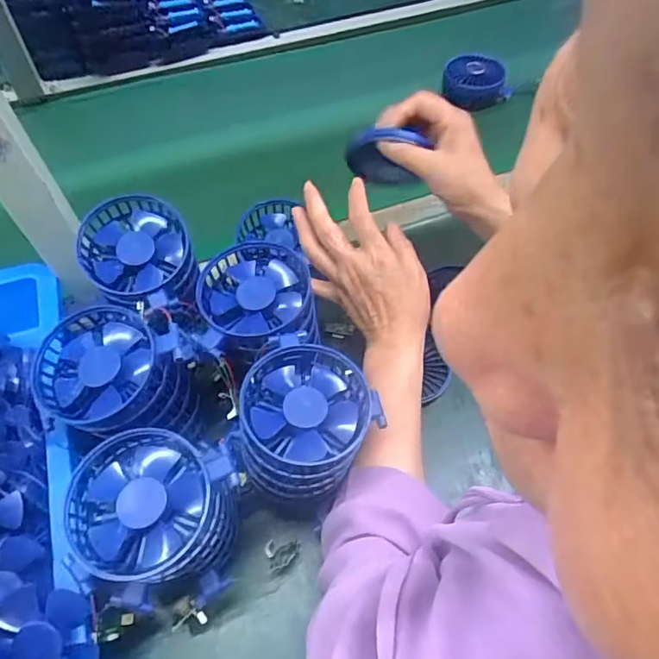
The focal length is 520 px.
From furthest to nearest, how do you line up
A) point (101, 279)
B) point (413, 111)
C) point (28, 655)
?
point (413, 111), point (101, 279), point (28, 655)

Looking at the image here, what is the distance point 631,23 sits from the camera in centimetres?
25.0

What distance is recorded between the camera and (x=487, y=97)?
29.42 inches

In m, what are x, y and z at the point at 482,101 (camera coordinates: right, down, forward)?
(0.218, -0.325, 0.746)

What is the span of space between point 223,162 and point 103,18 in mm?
285

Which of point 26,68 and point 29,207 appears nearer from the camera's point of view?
point 29,207

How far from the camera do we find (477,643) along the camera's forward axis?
0.176 metres

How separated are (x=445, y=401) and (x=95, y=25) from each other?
717 mm

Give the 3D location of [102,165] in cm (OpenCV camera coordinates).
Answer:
(-30.2, -21.8, 69.7)

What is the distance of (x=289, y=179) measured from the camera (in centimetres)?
74.7

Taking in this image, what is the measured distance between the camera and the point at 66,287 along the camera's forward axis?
1.659ft

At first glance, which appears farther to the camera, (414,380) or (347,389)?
(414,380)

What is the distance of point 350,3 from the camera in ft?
3.003

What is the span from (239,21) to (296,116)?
0.242 m

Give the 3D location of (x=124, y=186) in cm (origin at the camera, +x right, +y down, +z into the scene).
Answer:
(-26.9, -18.7, 68.8)

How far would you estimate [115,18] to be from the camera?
76.2cm

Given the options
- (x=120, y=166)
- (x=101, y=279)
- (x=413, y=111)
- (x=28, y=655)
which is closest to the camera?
(x=28, y=655)

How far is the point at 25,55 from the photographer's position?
73.1 cm

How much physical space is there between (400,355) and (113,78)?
0.653 metres

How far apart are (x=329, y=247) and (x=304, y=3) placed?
664mm

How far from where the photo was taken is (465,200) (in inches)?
18.72

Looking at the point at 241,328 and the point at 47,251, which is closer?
the point at 241,328

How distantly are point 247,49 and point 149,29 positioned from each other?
14.9 cm
